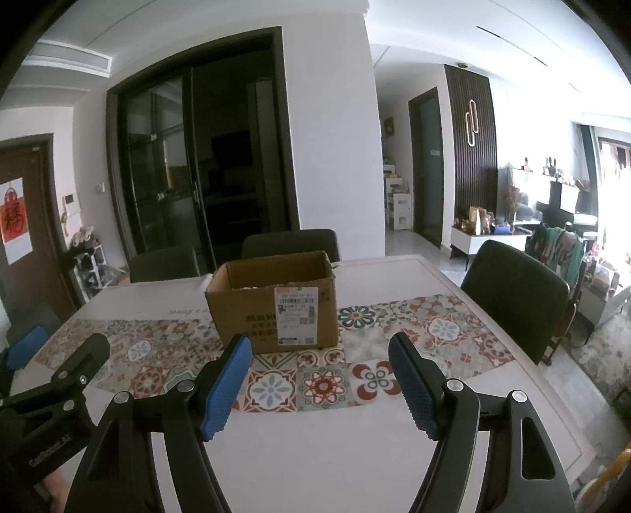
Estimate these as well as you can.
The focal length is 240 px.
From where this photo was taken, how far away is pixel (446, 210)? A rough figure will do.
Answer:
258 centimetres
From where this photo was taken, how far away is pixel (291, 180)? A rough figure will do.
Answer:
151 centimetres
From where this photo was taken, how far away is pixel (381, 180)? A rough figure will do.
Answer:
154 centimetres
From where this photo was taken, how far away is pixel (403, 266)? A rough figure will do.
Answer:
79 centimetres
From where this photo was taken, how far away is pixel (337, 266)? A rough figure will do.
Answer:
83 centimetres
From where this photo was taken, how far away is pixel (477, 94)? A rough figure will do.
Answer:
178 centimetres
